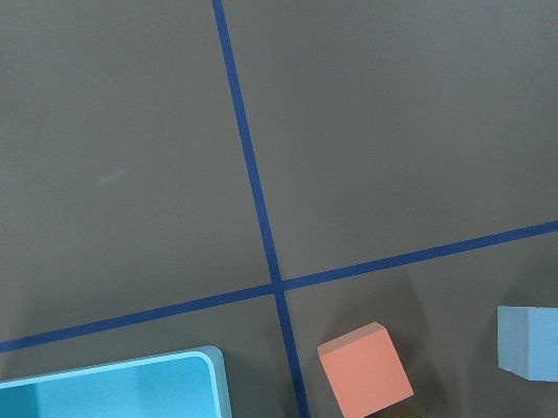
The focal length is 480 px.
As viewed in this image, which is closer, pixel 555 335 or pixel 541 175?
pixel 555 335

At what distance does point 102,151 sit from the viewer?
49.6 centimetres

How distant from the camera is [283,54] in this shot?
19.80 inches

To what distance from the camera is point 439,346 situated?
46.1 centimetres

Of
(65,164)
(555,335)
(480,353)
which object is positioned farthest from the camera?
(65,164)

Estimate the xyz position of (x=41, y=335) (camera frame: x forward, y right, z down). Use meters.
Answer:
(0.474, -0.232, 0.124)

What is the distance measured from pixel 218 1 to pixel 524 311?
0.42 meters

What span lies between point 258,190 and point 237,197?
0.02 m

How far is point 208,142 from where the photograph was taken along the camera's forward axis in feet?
1.62

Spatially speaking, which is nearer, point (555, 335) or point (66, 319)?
point (555, 335)

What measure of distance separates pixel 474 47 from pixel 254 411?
427 millimetres

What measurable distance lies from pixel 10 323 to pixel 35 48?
28.2 centimetres

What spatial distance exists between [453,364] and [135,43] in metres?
0.45

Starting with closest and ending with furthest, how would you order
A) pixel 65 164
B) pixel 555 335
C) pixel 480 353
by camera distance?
pixel 555 335, pixel 480 353, pixel 65 164

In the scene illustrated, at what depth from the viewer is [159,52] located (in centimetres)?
50.7

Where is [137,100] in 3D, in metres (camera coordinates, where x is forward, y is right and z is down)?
(0.502, -0.144, -0.111)

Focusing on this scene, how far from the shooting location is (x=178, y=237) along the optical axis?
0.48m

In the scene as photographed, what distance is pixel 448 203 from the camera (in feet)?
1.57

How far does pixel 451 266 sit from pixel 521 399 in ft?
0.47

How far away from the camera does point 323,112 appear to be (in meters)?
0.49

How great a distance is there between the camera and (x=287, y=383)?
461 mm

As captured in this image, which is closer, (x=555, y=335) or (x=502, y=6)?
(x=555, y=335)

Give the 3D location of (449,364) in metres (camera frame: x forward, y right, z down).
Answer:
(0.458, 0.165, 0.151)
